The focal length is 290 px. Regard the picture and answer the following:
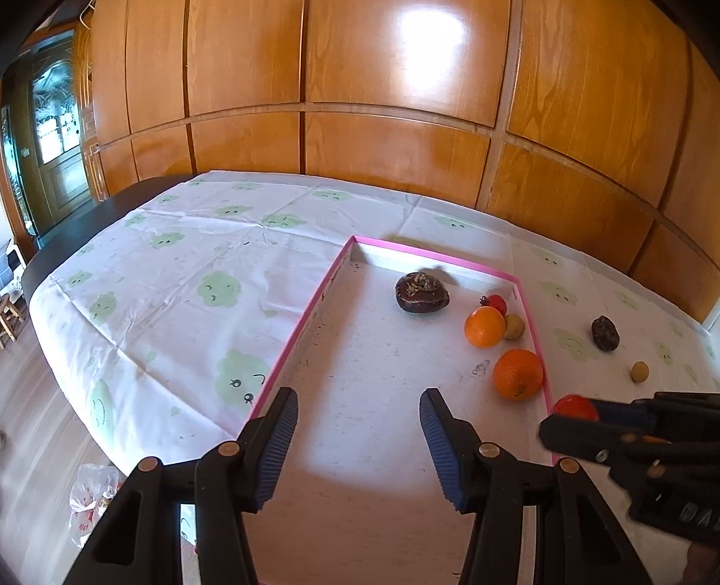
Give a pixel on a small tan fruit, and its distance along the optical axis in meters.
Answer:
[514,326], 0.229 meters

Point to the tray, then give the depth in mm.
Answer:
(309,315), 209 mm

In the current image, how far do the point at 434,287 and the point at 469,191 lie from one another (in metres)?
0.343

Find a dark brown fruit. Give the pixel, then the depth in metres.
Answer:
(421,292), 0.242 metres

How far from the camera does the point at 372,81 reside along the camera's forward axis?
1.390 ft

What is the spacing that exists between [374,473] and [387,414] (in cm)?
4.2

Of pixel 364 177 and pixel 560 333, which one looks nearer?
pixel 560 333

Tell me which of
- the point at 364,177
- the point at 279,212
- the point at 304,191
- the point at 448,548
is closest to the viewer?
the point at 448,548

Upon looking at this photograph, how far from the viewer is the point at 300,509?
0.402 ft

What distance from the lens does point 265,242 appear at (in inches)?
13.39

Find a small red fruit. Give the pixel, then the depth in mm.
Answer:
[496,302], 247 mm

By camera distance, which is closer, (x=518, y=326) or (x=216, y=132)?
(x=518, y=326)

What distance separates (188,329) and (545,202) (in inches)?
23.00

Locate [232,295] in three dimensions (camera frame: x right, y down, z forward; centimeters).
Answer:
(-12.5, 0.1, 26.2)

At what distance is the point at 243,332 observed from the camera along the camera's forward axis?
22.6 centimetres

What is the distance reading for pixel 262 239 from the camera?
0.346 metres

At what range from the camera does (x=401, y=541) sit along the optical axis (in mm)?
111

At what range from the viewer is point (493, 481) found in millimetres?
58

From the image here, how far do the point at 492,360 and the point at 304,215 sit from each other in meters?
0.313

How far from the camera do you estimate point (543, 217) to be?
1.496 ft

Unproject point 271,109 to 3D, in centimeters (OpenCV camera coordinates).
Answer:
(-19.1, -41.0, 51.6)
